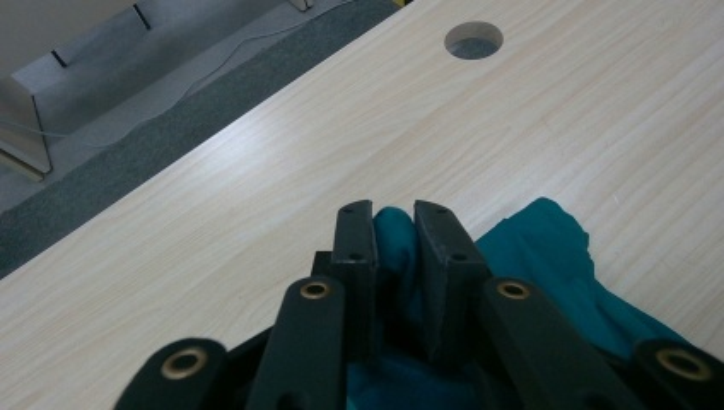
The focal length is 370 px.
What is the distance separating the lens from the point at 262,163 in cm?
30.6

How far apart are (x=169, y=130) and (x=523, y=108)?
1.378 m

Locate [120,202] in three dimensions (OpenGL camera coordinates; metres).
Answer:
(-0.207, 0.003, -0.316)

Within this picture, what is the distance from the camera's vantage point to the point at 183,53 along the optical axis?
5.176ft

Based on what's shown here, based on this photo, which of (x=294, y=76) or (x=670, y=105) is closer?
(x=670, y=105)

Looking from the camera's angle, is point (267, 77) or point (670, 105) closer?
point (670, 105)

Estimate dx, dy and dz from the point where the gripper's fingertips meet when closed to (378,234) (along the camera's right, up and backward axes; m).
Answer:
(-0.005, -0.001, 0.005)

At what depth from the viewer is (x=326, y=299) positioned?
0.069m

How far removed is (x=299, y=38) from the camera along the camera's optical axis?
4.833 ft

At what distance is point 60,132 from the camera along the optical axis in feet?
4.894

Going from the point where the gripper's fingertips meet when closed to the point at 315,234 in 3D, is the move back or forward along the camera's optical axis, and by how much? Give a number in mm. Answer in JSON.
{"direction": "forward", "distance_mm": 151}

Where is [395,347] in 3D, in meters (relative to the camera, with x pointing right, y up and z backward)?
(0.009, -0.037, -0.095)

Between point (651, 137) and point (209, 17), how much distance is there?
186.4cm

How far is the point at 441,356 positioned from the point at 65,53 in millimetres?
2350

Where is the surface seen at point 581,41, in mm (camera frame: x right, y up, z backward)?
(181, 135, -302)

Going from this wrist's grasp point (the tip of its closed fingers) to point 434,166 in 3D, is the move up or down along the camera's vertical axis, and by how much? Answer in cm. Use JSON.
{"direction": "up", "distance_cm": 3.6}

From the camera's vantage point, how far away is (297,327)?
61 millimetres

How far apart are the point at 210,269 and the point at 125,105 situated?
1555 mm

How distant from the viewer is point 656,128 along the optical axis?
252 mm

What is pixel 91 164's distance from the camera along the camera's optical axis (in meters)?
1.362

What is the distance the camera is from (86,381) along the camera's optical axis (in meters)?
0.245

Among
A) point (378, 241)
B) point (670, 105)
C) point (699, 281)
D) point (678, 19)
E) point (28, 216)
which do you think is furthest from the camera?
point (28, 216)

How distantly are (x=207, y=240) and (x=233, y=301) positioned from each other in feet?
0.185

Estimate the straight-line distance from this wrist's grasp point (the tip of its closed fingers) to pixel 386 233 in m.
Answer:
0.009

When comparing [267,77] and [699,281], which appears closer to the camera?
[699,281]

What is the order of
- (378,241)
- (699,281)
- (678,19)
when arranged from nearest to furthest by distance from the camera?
(378,241)
(699,281)
(678,19)

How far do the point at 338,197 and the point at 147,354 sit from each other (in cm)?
16.7
